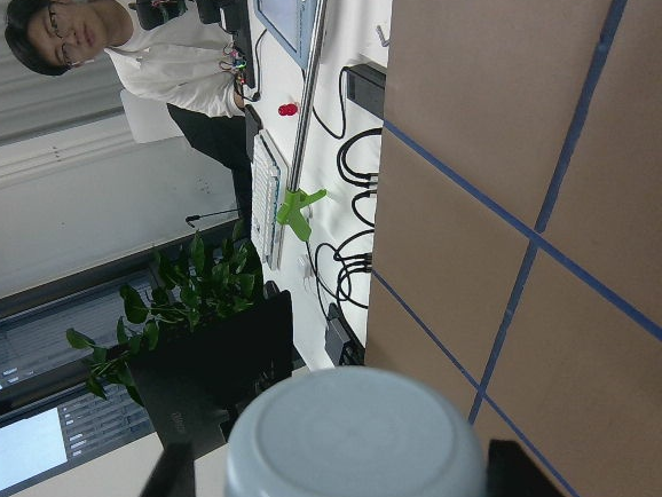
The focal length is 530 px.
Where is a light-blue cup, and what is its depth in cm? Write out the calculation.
Location: (349, 452)
Edges: (228, 454), (481, 454)
Size in pixels = 481 − 228 = 253 px
True size ≈ 5.7 cm
Distance = focal length × true size / size in pixels = 530 × 5.7 / 253 = 11.9 cm
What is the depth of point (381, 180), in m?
0.670
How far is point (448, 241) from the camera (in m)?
0.587
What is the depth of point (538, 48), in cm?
39.5
